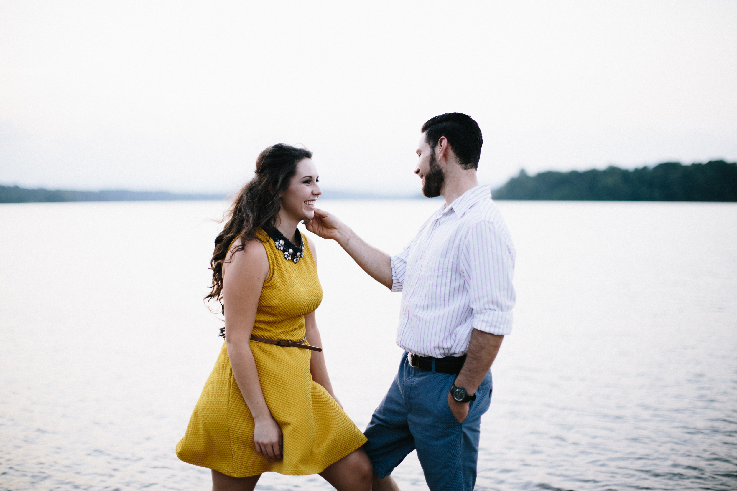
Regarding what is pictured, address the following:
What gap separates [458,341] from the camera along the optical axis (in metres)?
2.50

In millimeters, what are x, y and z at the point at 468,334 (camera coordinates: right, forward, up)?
(495, 2494, -442)

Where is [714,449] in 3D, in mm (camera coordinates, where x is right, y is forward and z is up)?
(3468, 5039, -2045)

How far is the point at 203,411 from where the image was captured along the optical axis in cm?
255

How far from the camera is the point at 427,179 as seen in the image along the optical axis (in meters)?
2.79

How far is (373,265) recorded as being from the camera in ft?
10.5

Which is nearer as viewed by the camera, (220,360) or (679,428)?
(220,360)

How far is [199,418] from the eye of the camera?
2.56 metres

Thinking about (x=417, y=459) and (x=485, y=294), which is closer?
(x=485, y=294)

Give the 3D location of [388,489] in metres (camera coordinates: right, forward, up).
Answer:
(0.11, 2.92, -1.42)

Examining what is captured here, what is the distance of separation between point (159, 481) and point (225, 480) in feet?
7.82

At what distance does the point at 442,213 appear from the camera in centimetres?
275

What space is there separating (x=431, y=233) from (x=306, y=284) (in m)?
0.75

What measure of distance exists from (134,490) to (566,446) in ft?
13.6

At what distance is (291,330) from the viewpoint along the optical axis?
2660mm

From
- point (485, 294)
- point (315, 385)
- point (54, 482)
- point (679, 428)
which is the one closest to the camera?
point (485, 294)

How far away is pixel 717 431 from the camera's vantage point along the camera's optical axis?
546cm

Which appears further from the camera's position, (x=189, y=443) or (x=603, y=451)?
(x=603, y=451)

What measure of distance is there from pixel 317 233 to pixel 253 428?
124 centimetres

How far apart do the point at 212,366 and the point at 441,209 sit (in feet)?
21.0

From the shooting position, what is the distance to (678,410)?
20.0 ft

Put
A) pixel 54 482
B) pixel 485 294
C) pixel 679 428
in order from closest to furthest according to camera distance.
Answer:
1. pixel 485 294
2. pixel 54 482
3. pixel 679 428

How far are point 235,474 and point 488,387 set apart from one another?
1361 millimetres
